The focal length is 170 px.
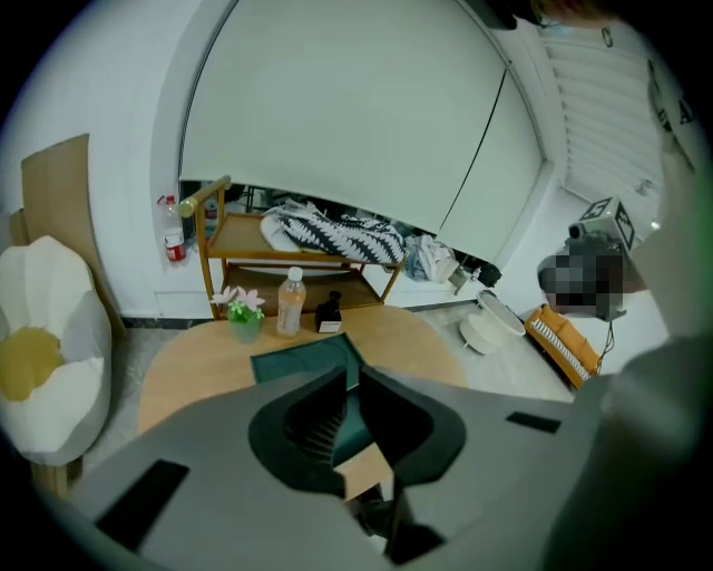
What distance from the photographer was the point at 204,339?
1.175ft

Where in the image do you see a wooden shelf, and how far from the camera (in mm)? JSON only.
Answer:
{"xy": [222, 240], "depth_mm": 386}

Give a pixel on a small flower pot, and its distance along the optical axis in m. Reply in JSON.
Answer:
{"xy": [244, 313], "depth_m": 0.347}

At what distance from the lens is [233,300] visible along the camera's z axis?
345 mm

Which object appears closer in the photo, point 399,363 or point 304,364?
point 304,364

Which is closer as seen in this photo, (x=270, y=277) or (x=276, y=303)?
(x=276, y=303)

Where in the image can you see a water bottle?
(291, 301)

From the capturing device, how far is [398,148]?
2.580 ft

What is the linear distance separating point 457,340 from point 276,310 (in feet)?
5.606

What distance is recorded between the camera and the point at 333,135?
642 millimetres

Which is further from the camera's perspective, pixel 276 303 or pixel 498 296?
pixel 498 296

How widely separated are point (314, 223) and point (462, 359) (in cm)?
164.2

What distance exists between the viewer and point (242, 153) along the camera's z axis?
542 mm

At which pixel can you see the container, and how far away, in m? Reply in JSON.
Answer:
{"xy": [301, 360], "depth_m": 0.352}

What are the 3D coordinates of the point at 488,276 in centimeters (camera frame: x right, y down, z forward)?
(195.7, -15.2, 208.4)

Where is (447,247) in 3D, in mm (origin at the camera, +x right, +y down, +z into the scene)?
(801, -339, 1327)

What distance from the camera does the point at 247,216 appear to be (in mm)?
539

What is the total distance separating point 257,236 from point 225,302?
229 mm

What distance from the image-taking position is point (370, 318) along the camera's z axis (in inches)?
26.33

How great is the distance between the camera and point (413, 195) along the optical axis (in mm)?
1024

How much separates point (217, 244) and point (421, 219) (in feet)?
4.099

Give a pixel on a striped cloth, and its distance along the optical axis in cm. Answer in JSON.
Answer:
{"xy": [335, 234], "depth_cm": 45.1}
